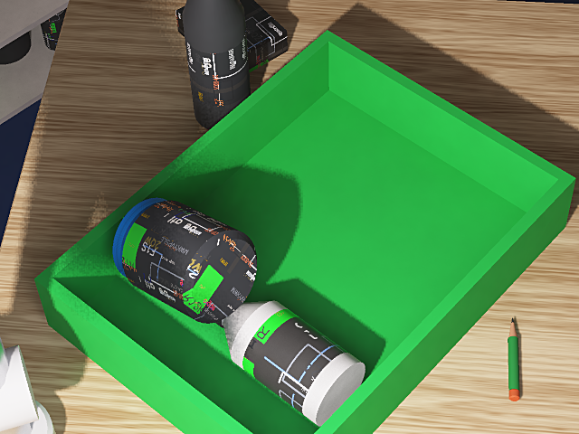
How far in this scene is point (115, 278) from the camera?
131.4cm

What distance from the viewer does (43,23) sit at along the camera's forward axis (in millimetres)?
2555

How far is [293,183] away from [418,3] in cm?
28.9

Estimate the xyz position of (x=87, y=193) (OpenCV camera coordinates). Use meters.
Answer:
(-0.201, -0.023, 1.382)

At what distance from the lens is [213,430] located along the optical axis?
115.7cm

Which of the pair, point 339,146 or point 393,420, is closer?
point 393,420

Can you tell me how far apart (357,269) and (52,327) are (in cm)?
28.9

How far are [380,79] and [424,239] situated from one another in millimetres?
168

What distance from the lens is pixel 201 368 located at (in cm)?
125.2

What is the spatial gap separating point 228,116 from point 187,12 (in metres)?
0.106

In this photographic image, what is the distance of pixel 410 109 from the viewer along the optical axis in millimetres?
1373

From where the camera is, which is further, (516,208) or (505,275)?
(516,208)

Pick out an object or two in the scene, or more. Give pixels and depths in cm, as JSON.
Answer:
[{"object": "bottle", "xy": [292, 358], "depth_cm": 118.1}]

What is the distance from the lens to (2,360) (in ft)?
3.581

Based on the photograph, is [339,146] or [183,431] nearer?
[183,431]

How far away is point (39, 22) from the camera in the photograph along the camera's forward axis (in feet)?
7.973

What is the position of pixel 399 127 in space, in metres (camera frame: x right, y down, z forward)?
(0.111, -0.091, 1.406)

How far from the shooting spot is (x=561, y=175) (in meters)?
1.282
